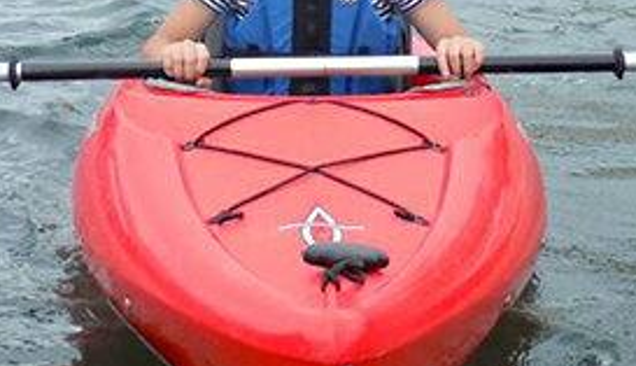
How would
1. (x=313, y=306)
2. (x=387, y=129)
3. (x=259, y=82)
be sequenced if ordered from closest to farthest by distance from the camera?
(x=313, y=306) < (x=387, y=129) < (x=259, y=82)

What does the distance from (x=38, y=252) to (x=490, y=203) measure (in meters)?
1.67

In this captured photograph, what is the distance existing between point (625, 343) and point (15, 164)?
259cm

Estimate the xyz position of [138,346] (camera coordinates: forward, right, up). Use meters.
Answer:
(3.52, -0.47, -0.42)

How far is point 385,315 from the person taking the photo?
2.55 meters

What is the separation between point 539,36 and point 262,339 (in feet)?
16.9

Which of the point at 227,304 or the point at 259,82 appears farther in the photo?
the point at 259,82

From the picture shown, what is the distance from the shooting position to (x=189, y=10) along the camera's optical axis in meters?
3.86

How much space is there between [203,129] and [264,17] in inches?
24.9

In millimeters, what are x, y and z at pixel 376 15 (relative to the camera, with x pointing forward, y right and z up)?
(3886, 170, 489)

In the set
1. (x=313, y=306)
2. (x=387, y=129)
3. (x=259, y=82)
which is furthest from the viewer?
(x=259, y=82)

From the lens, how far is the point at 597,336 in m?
3.56

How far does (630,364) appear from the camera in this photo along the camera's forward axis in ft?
11.2

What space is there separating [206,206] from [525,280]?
859 millimetres

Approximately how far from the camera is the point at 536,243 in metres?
3.41

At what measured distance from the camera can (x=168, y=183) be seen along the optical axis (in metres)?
3.15

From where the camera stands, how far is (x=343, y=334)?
8.09 ft

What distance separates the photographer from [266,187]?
303 cm

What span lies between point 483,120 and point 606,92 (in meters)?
2.76

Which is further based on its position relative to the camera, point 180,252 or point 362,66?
point 362,66

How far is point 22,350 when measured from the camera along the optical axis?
3496 mm

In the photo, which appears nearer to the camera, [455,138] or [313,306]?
[313,306]

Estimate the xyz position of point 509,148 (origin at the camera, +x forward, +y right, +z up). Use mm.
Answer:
(3485, 497, 91)
